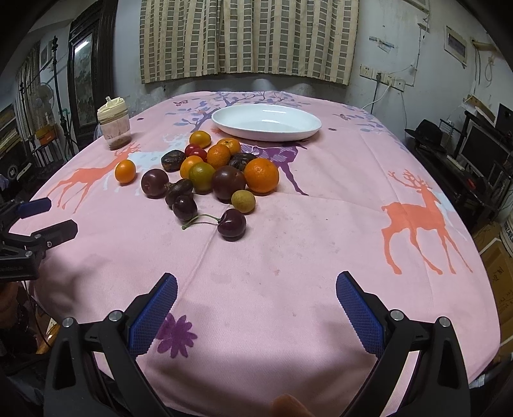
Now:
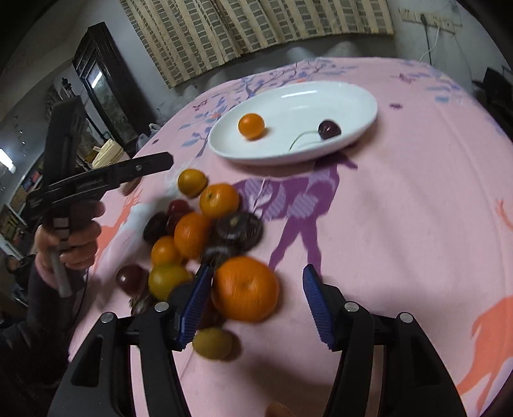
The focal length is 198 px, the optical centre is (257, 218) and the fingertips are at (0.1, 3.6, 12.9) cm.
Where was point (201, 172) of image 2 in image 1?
[208, 134]
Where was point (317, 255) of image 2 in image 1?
[290, 174]
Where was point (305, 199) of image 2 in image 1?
[279, 156]
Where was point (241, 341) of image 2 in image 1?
[258, 203]
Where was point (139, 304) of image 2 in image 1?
[176, 186]
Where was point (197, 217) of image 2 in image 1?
[223, 147]
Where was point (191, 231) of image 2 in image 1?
[221, 151]
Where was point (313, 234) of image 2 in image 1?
[287, 167]
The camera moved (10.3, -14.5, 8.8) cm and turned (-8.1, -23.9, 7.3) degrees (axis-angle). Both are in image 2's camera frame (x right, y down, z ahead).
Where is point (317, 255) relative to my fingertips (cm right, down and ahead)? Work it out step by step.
Match in image 1: (290, 174)
Lens distortion: small
Without the rotation = (290, 174) rotated by (8.1, 23.9, -7.3) degrees = (382, 121)
Shift in y = 121 − 255 = -134 px
Pixels from centre = 121 − 218 = -97 px
Depth = (focal length × move down − pixels from centre × move ahead) / shift = (198 × (-14.5) − (-97) × 8.8) / (-134) = (-2871 − (-853.6)) / (-134) = -2017.4 / (-134) = 15.1 cm
Right of the camera ≈ 4.8 cm
Down from the camera ≈ 2.9 cm
Offset = (right, down, depth) − fingertips = (4.8, 2.9, 15.1) − (0.1, 3.6, 12.9) = (4.7, -0.7, 2.2) cm
Would closing now pinch that exact spot? no
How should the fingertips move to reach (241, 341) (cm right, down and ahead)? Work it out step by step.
Match in image 1: (258, 203)
Lens distortion: too large to triangulate
Depth ≈ 12.3 cm
Right of the camera ≈ -1.1 cm
Down from the camera ≈ 8.8 cm
Offset = (right, down, depth) − fingertips = (-1.1, 8.8, 12.3) − (0.1, 3.6, 12.9) = (-1.2, 5.2, -0.6) cm
Would closing now pinch that exact spot? no
